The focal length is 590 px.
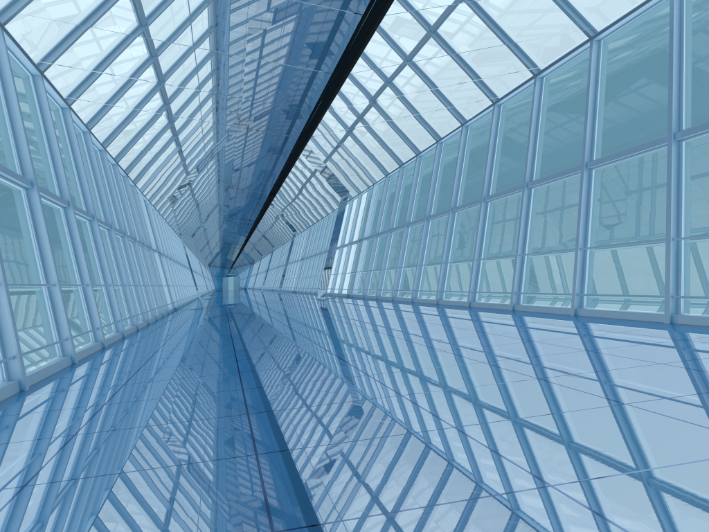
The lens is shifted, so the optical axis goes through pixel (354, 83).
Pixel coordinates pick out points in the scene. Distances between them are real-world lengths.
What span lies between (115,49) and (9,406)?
5.07 metres

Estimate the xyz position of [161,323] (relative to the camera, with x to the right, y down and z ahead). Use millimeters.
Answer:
(-4851, 6033, 14748)

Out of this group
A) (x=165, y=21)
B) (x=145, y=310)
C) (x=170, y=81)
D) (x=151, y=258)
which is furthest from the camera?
(x=151, y=258)

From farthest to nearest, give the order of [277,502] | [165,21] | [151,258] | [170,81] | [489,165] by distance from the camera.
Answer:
[151,258] → [489,165] → [170,81] → [165,21] → [277,502]

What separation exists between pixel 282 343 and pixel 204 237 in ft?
115

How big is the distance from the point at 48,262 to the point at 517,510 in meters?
7.13

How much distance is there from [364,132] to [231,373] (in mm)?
8044

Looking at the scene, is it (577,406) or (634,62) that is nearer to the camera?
(577,406)

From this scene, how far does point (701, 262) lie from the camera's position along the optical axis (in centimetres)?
4165

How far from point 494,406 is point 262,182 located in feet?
47.9

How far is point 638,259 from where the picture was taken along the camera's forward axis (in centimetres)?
3949

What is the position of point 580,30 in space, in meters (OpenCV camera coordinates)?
(3.69, -0.87, 9.58)

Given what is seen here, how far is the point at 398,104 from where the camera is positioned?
11.3 meters

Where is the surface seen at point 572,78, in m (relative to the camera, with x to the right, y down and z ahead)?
(16.66, -0.35, 44.71)

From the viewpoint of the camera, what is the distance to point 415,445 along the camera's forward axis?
9.05 ft

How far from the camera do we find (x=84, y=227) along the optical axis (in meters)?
20.5

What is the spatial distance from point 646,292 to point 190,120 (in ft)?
124

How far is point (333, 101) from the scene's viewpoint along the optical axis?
32.1ft

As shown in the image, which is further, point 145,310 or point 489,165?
point 145,310

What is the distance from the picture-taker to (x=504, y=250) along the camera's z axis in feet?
109

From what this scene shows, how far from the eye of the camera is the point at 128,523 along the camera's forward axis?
2080mm

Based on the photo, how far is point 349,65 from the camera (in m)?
8.55

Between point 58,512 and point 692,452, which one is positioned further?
point 692,452
